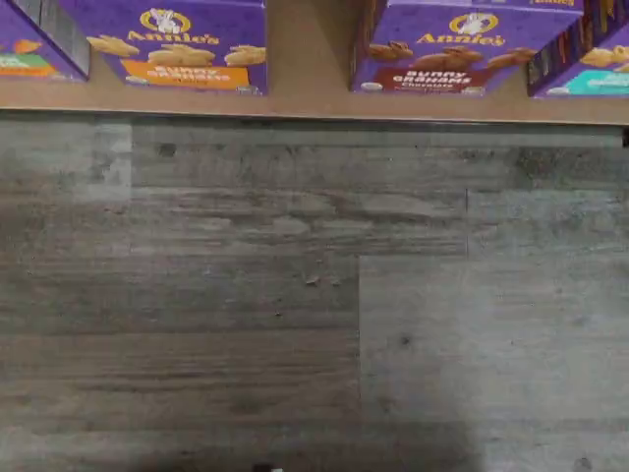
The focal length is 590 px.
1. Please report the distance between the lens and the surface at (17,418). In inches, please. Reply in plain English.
From where the picture was taken, the surface at (17,418) is about 24.5 in away.
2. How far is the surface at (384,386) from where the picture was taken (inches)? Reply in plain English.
The surface at (384,386) lies at roughly 25.8 in from the camera.
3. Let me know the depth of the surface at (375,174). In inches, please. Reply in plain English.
The distance between the lens and the surface at (375,174) is 26.2 in.
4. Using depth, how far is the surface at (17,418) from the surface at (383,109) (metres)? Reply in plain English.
The estimated distance from the surface at (383,109) to the surface at (17,418) is 0.496 m.
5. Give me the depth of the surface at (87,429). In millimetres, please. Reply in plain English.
The surface at (87,429) lies at roughly 627 mm from the camera.
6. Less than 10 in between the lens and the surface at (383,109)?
No
